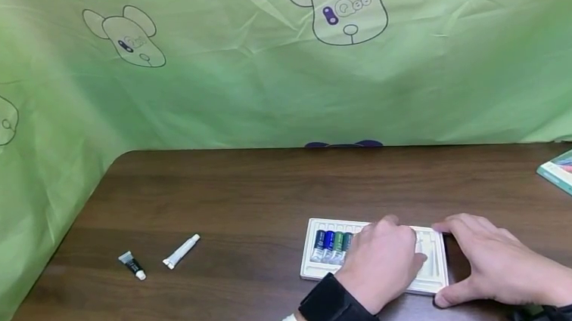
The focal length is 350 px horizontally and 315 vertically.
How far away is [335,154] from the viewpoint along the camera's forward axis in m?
0.649

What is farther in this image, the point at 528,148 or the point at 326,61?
the point at 528,148

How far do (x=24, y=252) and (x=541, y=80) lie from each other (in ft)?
2.496

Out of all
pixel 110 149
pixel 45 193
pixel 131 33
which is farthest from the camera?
pixel 110 149

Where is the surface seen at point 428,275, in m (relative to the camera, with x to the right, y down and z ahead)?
(0.179, 0.162, 0.464)

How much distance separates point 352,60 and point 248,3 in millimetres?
151

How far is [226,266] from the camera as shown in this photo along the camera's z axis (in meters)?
0.527

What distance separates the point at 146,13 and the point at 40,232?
15.98 inches

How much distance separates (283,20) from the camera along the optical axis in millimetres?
410

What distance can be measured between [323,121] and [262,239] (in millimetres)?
232

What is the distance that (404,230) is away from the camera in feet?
1.355

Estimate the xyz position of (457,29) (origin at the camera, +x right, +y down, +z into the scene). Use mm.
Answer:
(192, -165, 393)

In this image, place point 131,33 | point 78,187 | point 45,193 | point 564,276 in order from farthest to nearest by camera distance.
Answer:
1. point 78,187
2. point 45,193
3. point 131,33
4. point 564,276

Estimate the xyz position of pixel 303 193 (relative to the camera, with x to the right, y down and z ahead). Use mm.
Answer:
(28, 61, 596)

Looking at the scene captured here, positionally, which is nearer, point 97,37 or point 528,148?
point 97,37

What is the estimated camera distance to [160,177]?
2.235 feet

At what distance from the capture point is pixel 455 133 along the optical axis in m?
0.576

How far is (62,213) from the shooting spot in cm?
59.2

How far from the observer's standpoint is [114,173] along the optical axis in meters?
0.708

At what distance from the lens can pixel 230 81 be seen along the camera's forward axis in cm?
52.6

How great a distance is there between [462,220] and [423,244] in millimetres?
67

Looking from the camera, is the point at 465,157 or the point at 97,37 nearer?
the point at 97,37

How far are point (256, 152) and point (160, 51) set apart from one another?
0.915ft
